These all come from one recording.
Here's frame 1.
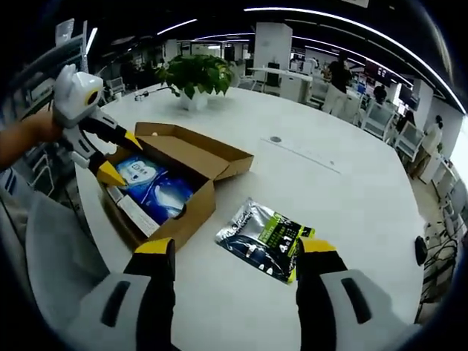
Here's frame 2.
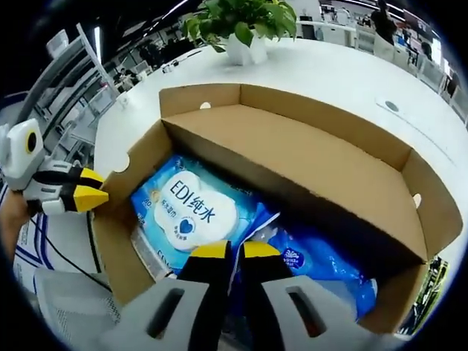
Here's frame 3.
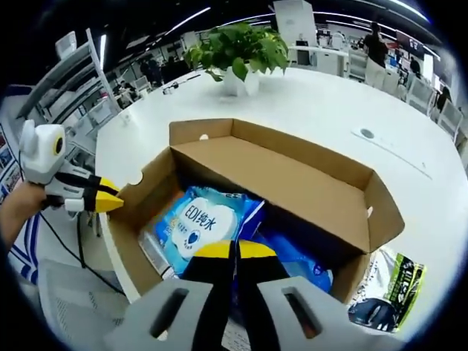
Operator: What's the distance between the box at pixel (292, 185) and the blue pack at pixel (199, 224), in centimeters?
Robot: 11.0 centimetres.
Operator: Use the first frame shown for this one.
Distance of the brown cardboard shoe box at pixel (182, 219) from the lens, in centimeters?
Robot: 22.1 centimetres.
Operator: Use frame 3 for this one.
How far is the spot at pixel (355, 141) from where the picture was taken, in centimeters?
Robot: 27.6 centimetres.
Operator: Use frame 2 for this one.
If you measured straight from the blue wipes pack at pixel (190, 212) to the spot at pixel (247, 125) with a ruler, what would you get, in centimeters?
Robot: 10.7 centimetres.
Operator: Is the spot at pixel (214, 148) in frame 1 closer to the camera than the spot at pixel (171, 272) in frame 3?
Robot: No.
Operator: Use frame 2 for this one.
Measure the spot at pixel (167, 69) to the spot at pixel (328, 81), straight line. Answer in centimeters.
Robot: 91.9 centimetres.
